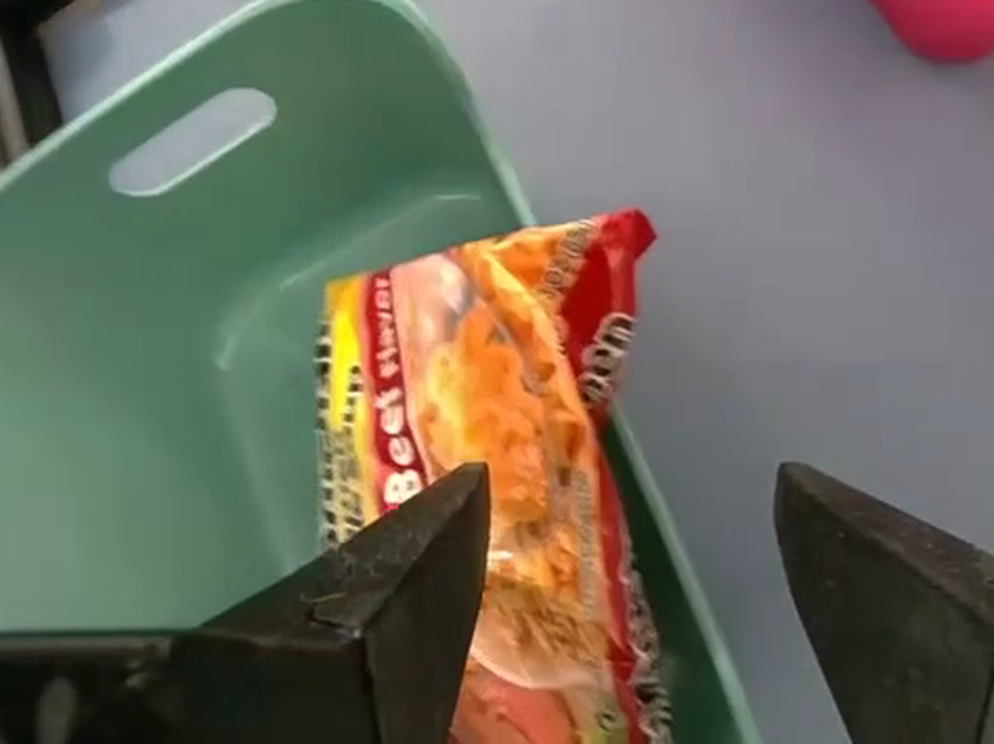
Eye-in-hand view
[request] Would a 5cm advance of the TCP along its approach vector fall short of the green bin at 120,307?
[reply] Yes
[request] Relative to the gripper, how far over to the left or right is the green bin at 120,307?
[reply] 0.142m left to line up with the green bin at 120,307.
